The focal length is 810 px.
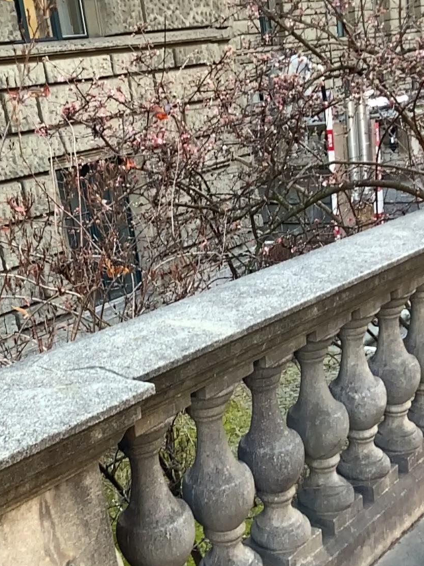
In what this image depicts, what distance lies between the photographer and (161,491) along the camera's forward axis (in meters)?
2.00

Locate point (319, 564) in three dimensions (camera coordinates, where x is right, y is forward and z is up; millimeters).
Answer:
(334, 2504, -880)

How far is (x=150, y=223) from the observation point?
103 inches

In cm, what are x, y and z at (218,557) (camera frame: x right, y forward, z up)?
(2, 227, -78)

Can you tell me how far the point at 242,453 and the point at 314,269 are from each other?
59cm

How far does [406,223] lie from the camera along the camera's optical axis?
2.96 meters

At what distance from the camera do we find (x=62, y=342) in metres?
2.02

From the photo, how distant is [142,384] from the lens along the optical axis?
5.36 ft

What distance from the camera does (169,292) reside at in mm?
2631

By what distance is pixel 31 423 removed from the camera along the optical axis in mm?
1465

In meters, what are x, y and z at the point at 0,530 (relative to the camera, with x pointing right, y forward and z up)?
(-0.39, 1.49, -0.46)

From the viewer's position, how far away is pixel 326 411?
2505 mm

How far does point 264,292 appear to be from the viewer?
7.25ft
